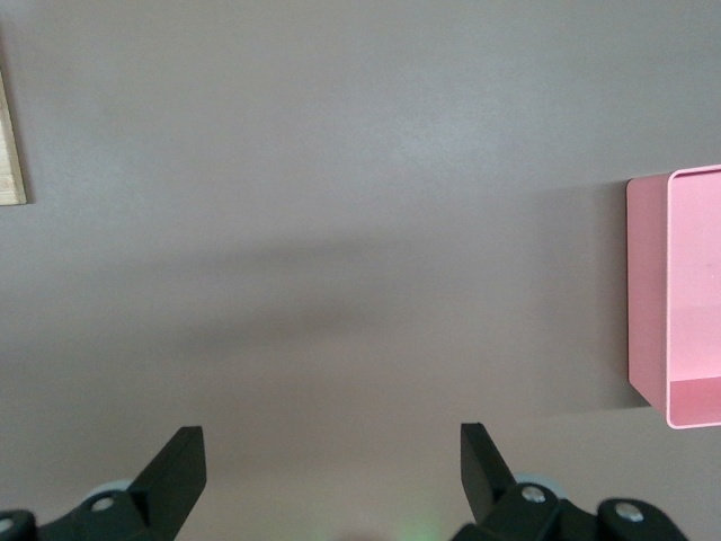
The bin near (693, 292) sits 60 cm from the camera.
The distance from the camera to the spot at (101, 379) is 66 cm.
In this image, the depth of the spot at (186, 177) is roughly 60 cm.
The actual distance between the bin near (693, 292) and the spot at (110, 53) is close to 86 cm.
